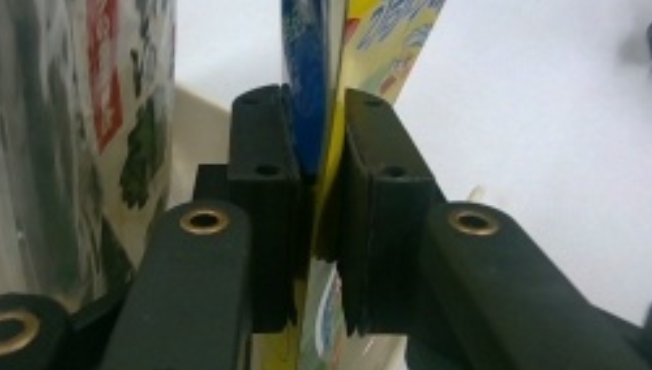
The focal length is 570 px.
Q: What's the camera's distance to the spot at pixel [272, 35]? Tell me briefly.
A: About 38.1 centimetres from the camera.
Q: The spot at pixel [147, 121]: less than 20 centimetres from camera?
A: yep
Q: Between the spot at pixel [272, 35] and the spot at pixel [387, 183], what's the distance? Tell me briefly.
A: Approximately 32.0 centimetres.
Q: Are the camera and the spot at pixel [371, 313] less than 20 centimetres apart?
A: yep
